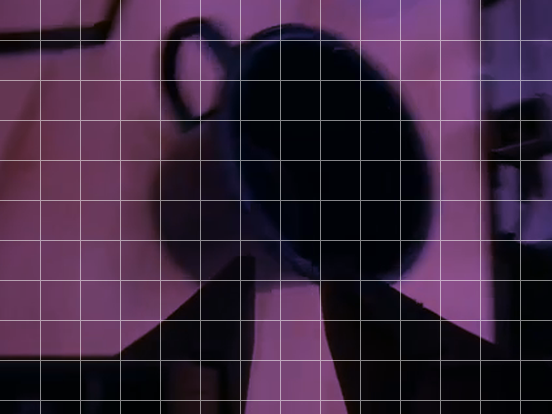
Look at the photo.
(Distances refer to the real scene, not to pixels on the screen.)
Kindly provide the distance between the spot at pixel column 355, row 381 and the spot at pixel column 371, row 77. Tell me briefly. About 13.4 centimetres apart.
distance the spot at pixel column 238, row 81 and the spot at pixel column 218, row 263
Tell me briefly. The distance is about 7.1 centimetres.
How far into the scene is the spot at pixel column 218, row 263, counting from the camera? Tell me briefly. I'd say 16.7 centimetres.
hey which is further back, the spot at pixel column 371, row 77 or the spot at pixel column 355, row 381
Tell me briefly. It's the spot at pixel column 371, row 77.
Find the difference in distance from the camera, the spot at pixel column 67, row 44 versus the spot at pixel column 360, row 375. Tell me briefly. Close to 11.8 centimetres.
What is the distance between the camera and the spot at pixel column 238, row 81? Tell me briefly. Maybe 13.6 centimetres.
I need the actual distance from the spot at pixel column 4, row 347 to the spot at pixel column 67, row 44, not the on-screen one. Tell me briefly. Straight line: 13.8 centimetres.
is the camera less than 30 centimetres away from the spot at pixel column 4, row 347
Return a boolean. True
